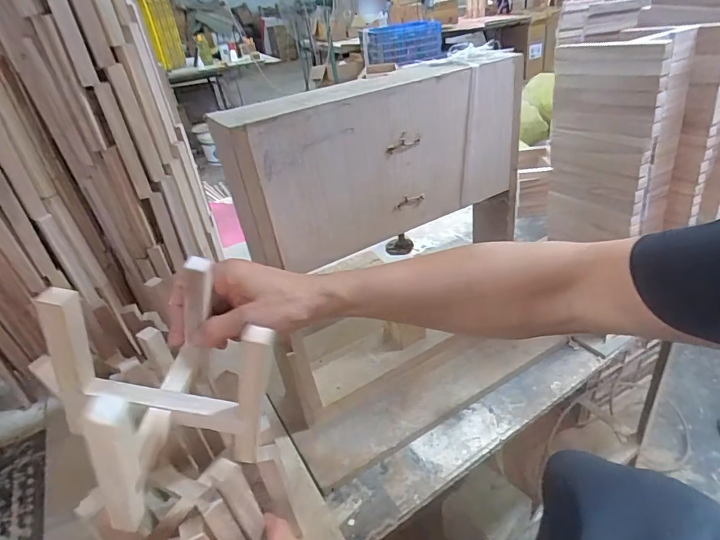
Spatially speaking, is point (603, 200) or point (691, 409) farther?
point (691, 409)

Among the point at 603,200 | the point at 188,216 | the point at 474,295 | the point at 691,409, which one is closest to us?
the point at 474,295

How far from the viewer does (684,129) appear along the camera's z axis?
1.996 ft

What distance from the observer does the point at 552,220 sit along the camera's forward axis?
751mm

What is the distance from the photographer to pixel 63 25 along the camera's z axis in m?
0.50

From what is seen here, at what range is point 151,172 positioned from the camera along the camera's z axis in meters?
0.63

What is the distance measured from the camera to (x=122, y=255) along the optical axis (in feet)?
2.25

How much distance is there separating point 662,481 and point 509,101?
0.56 metres

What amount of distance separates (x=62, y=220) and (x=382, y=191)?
1.477 feet

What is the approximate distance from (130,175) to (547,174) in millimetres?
841

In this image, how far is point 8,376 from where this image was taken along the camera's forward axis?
72.4 cm

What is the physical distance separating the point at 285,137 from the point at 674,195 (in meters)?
0.60

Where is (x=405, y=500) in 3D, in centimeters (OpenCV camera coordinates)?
(5.7, 28.7, 54.2)

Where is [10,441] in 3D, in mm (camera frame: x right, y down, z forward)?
(-526, 259, 693)

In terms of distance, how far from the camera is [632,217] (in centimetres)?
58.7

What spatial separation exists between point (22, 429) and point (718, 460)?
62.25 inches

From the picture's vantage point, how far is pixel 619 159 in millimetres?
575

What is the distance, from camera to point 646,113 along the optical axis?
51.7cm

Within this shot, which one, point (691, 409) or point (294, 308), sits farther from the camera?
point (691, 409)

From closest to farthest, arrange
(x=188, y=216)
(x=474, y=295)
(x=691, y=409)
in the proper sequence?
(x=474, y=295)
(x=188, y=216)
(x=691, y=409)

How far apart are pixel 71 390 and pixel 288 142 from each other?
28.5 centimetres

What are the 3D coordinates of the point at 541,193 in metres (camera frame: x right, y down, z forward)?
(0.434, -0.183, 1.019)
